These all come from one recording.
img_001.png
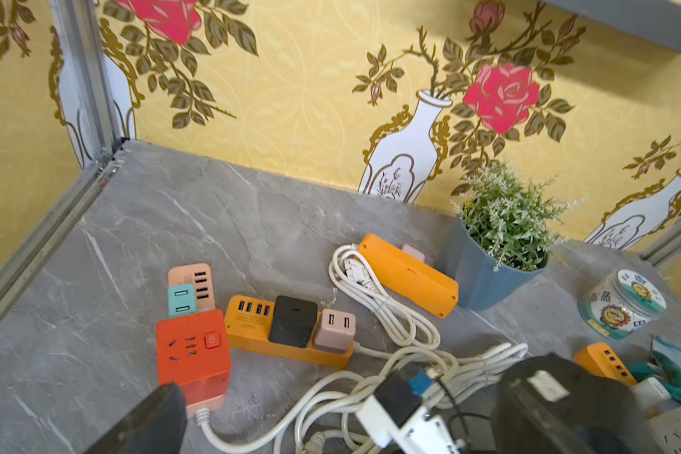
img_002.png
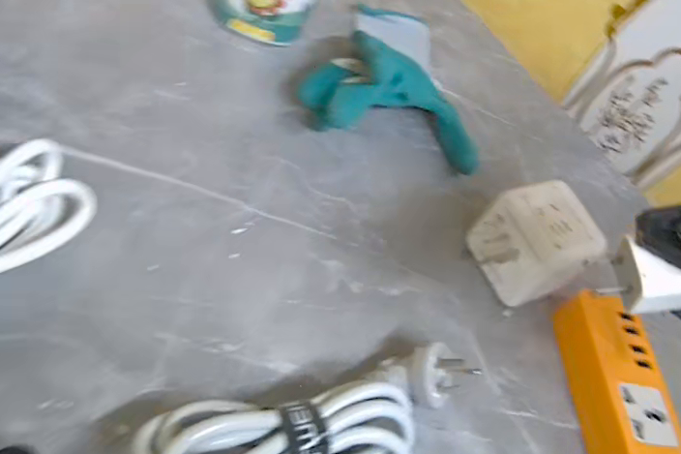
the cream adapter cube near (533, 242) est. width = 0.08 meters
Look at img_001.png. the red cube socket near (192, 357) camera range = 0.30 meters
